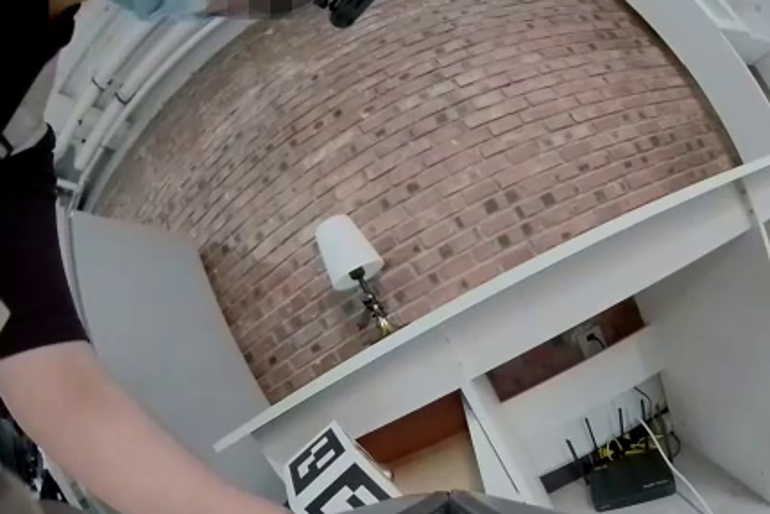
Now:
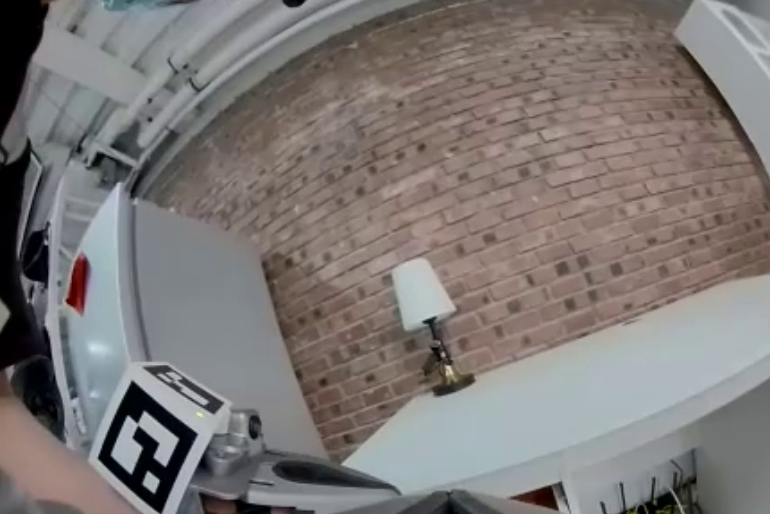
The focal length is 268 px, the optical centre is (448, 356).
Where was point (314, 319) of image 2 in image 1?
[255, 299]
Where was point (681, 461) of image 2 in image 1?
[646, 387]
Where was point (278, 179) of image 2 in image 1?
[207, 172]
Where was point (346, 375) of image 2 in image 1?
[293, 349]
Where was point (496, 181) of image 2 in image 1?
[414, 132]
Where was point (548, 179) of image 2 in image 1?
[467, 122]
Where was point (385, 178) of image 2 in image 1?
[306, 148]
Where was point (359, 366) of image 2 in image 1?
[303, 337]
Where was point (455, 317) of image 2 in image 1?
[388, 271]
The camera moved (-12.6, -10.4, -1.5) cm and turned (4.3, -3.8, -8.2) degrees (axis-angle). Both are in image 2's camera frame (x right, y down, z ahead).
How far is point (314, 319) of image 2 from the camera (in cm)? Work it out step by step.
Same point in image 1: (255, 299)
Lens distortion: too large to triangulate
Depth: about 95.4 cm
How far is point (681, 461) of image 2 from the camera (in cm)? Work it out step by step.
Same point in image 1: (646, 387)
Lens distortion: too large to triangulate
Depth: about 73.1 cm
